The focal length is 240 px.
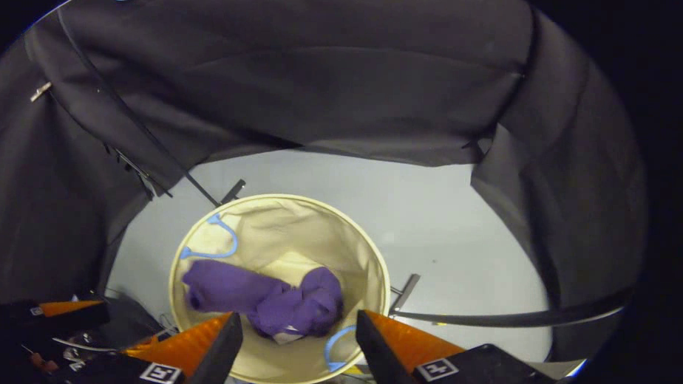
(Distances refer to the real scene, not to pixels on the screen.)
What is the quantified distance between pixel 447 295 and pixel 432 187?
518mm

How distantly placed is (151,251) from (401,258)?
1220 millimetres

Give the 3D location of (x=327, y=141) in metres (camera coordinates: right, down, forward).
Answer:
(-0.052, -0.243, 0.984)

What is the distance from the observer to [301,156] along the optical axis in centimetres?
108.8

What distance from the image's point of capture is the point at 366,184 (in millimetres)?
1030

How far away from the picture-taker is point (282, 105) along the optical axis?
0.76m

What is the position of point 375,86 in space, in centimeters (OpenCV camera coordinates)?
(12.9, -39.9, 71.6)

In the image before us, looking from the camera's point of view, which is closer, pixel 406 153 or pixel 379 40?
pixel 379 40

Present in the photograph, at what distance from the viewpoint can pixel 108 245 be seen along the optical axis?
0.80 metres

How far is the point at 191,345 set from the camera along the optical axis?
3.03 inches

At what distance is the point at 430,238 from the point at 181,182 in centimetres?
126.2

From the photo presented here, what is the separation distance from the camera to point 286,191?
40.37 inches

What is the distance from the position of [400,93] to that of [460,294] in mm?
880

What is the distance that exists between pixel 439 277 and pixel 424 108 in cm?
72.8

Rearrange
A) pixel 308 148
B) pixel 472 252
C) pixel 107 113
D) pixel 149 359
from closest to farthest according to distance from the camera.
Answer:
pixel 149 359 → pixel 107 113 → pixel 472 252 → pixel 308 148

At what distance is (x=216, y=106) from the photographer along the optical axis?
71.1cm

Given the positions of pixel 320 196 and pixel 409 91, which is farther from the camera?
pixel 320 196

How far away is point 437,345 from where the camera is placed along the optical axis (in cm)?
9.0

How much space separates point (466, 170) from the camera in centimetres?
103.2

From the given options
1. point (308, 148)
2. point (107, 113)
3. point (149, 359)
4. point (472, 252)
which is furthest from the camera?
point (308, 148)

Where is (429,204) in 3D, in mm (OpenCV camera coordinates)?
(384, 52, 976)

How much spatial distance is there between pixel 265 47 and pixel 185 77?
28.5 centimetres

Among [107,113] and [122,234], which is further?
[122,234]
